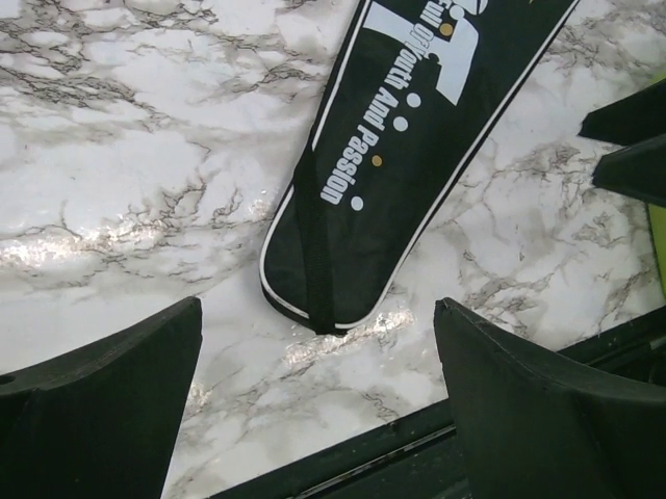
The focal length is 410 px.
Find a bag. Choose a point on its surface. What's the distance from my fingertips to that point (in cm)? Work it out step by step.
Where the fingertips would meet: at (318, 305), depth ~ 14.9 cm
Bag: at (427, 75), depth ~ 34.3 cm
Forward = object depth - fingertip depth = 34.3 - 14.9 = 19.4 cm
Right of the fingertips ~ 8.4 cm
Down from the fingertips ~ -17.0 cm
Total distance = sqrt(forward**2 + right**2 + down**2) = sqrt(19.4**2 + 8.4**2 + (-17.0)**2) = 27.1 cm
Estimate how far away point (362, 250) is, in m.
0.311
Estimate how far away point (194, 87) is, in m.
0.305
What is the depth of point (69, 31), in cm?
27.6
